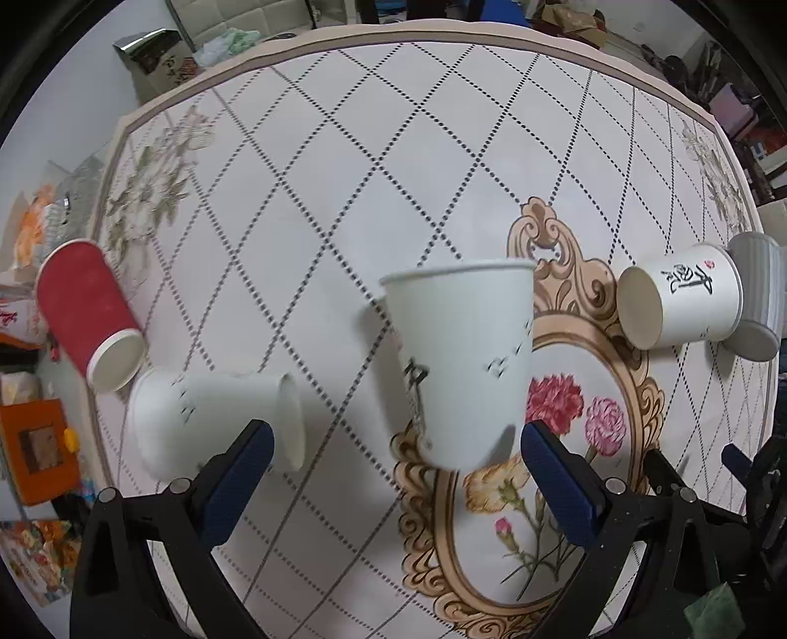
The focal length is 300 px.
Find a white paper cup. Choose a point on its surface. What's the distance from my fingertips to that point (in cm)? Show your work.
Where the fingertips would meet: at (394, 411), depth ~ 13.1 cm
White paper cup: at (463, 364), depth ~ 11.2 cm
Forward = object depth - fingertip depth = 11.2 - 13.1 = -1.9 cm
Right of the fingertips ~ 2.6 cm
Down from the fingertips ~ -2.3 cm
Straight-line distance = sqrt(forward**2 + right**2 + down**2) = sqrt((-1.9)**2 + 2.6**2 + (-2.3)**2) = 4.0 cm
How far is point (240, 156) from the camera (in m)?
0.184
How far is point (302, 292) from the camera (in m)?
0.178
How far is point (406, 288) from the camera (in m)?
0.116
